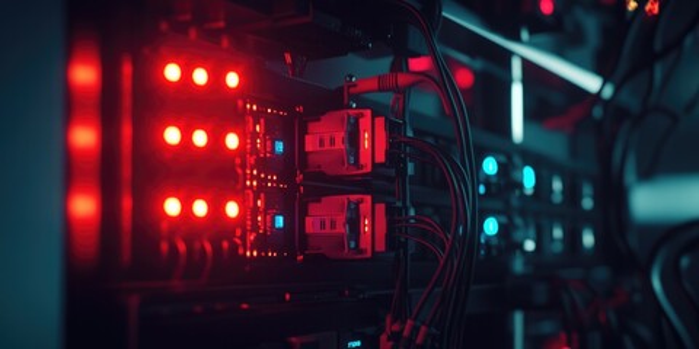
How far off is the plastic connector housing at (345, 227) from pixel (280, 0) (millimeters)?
That's roughly 133 millimeters.
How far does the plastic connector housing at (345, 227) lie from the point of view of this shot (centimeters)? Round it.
It's 68 centimeters away.
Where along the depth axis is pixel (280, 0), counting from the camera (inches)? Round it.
Pixel (280, 0) sits about 25 inches away.
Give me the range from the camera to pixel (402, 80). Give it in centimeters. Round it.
Estimated at 69 centimeters.
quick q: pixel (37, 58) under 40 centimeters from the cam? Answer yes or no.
No
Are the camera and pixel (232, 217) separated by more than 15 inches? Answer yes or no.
Yes
